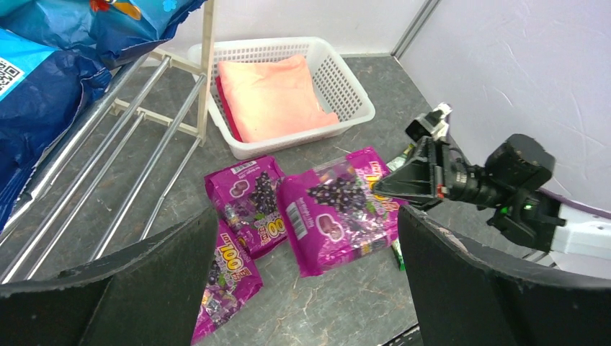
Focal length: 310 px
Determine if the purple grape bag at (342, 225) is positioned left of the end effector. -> no
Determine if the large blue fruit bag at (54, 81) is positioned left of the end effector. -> yes
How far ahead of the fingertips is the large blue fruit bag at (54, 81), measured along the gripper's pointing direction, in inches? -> approx. 3.1 in
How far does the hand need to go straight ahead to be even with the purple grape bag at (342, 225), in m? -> approx. 0.120 m
